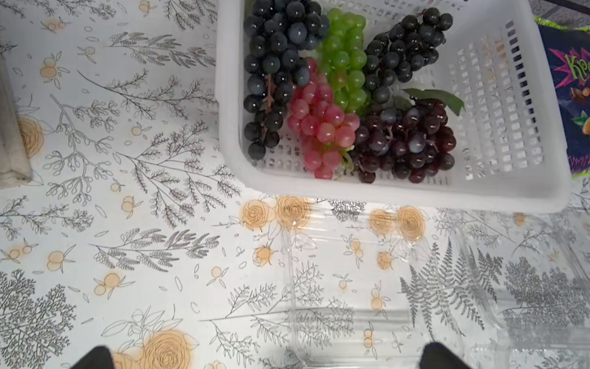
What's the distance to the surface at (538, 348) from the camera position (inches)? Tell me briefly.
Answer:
Its depth is about 16.4 inches.
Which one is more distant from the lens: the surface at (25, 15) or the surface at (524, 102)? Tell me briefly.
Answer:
The surface at (524, 102) is more distant.
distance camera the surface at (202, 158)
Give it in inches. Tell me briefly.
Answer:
About 12.3 inches.
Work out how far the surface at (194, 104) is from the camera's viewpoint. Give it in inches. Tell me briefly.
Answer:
Roughly 12.7 inches.
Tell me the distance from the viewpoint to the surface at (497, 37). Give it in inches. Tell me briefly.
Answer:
Depth: 15.8 inches.
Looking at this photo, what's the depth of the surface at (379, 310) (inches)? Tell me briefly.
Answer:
13.7 inches, roughly.
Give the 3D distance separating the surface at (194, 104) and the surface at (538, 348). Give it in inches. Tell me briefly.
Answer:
~19.0 inches
